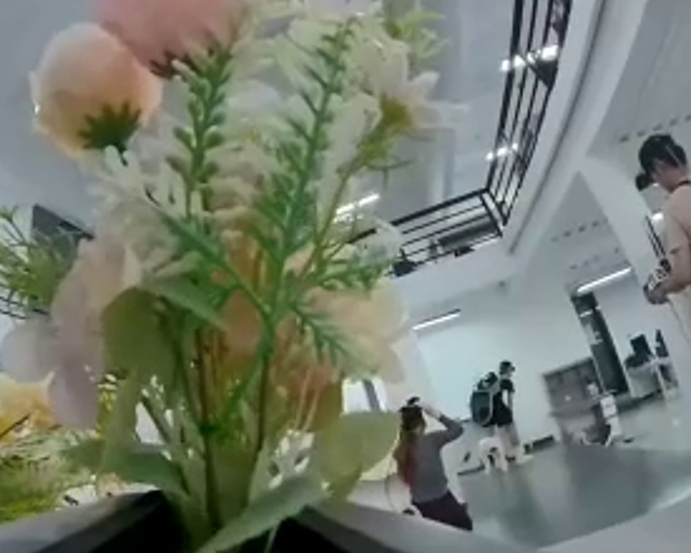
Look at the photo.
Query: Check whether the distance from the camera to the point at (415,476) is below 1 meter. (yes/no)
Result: no
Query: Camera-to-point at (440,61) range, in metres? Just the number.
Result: 5.74
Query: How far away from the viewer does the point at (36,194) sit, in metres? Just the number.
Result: 4.19
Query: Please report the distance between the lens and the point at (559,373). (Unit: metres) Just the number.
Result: 5.14
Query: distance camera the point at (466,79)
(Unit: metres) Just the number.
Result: 6.15
